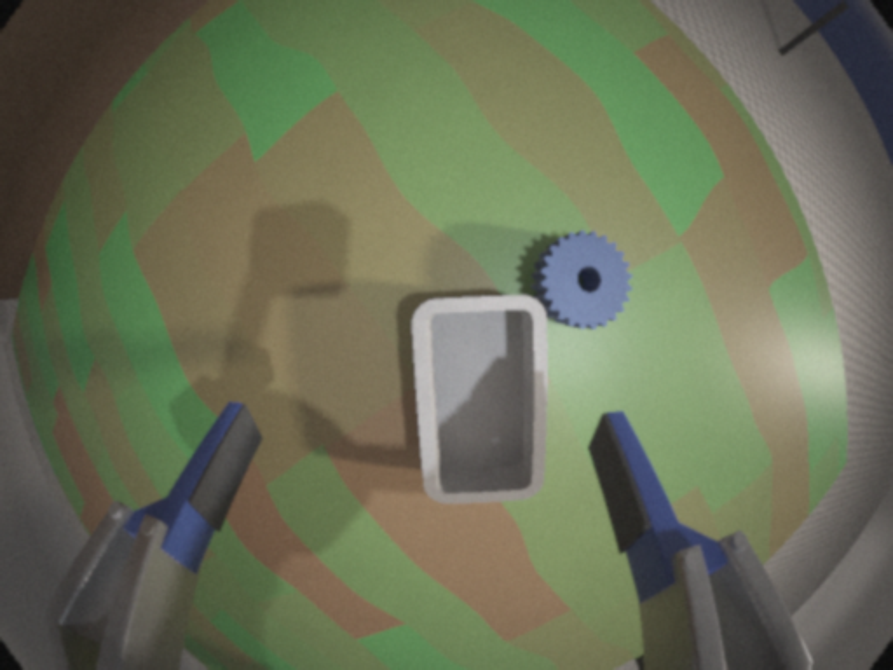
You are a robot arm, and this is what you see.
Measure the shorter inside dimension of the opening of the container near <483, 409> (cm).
4.2

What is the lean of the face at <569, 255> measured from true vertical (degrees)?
89

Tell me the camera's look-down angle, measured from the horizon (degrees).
84

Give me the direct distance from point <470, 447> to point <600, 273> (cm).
10.2

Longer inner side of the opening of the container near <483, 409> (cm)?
7.8

